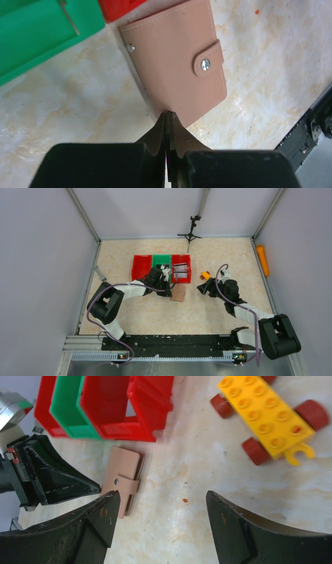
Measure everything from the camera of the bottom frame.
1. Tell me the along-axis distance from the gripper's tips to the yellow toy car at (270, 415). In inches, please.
1.8 inches in the pointing direction.
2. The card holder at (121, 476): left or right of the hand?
Confirmed: left.
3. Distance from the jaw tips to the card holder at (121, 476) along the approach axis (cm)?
Approximately 8.4 centimetres.
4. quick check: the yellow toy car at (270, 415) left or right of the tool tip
Going by the photo, right.
